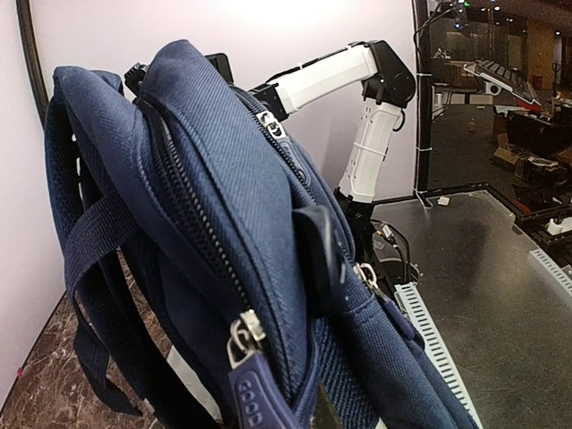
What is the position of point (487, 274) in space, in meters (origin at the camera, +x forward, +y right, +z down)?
(0.532, 0.438, 0.124)

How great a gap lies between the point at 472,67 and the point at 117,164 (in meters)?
0.73

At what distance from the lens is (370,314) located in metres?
0.11

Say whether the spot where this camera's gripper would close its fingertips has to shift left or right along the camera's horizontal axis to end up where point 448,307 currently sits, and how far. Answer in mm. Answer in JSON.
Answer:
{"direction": "right", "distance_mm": 309}

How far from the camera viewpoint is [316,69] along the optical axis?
442mm

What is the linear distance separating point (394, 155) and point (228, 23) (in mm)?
544

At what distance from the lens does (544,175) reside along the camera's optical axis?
7.118 ft

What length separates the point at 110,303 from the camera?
12.0cm

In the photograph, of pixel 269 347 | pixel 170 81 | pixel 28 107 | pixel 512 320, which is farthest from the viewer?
pixel 28 107

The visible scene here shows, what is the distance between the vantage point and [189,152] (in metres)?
0.09

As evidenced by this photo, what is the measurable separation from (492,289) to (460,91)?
0.51m

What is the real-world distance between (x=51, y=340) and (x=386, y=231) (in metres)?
0.81

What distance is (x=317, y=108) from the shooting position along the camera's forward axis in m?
0.72

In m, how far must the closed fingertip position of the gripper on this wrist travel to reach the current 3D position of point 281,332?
0.02

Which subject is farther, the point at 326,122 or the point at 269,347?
the point at 326,122

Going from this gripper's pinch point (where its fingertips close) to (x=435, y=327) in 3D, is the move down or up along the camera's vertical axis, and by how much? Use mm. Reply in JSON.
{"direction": "down", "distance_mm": 138}

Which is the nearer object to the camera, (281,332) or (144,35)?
(281,332)

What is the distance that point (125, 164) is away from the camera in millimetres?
92

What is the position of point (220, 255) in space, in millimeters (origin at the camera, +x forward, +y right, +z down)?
(87, -17, 11)

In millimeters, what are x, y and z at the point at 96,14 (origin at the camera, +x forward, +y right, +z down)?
(567, -464, -511)

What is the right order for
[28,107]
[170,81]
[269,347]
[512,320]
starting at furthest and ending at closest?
[28,107] → [512,320] → [170,81] → [269,347]

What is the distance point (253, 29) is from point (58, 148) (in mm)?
650

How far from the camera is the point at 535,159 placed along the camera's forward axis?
7.624 ft

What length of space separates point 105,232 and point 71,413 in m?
0.52

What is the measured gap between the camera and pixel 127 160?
9.2 cm

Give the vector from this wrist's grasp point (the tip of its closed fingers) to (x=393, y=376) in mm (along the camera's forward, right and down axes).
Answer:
(14, 44, 11)
